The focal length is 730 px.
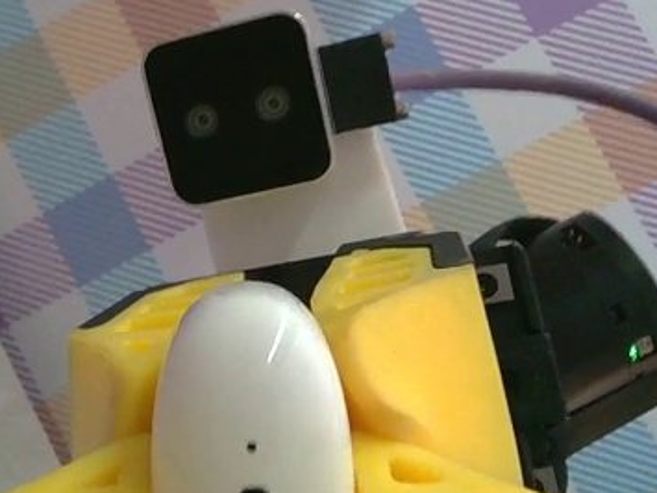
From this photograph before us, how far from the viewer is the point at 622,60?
736 millimetres

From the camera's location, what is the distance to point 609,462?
2.494 ft

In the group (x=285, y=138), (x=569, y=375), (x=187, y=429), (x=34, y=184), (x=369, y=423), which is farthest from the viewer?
(x=34, y=184)

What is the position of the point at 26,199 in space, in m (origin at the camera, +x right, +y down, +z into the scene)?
(-0.321, -0.050, 0.743)

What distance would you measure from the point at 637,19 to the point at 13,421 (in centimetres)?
70.9

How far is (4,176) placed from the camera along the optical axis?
2.437 ft

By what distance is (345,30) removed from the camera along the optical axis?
73.6cm

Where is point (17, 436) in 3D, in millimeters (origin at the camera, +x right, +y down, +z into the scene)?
(-281, 172, 640)

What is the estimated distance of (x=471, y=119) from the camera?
2.441 ft

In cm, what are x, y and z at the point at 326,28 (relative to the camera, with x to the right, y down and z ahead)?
(-0.2, -22.3, 73.6)

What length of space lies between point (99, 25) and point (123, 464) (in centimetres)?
73.9

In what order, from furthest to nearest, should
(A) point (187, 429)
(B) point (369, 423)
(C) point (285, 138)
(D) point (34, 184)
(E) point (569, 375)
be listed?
1. (D) point (34, 184)
2. (E) point (569, 375)
3. (C) point (285, 138)
4. (B) point (369, 423)
5. (A) point (187, 429)

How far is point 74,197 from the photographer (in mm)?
743

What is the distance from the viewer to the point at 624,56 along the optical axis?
73.5 cm

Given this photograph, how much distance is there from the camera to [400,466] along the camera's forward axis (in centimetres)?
8.3

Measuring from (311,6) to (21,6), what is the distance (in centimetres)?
31.2

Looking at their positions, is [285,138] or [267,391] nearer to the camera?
[267,391]

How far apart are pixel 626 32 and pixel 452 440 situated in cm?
73.2

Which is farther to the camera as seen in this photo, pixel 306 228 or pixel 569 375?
pixel 569 375

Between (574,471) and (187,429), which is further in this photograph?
(574,471)

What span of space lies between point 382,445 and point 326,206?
10.6 centimetres

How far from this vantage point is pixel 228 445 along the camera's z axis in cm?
7.0

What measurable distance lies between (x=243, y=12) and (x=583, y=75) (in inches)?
13.63
